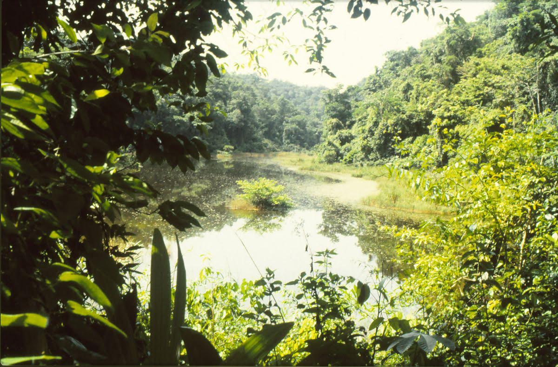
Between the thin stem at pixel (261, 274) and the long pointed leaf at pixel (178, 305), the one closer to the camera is the long pointed leaf.
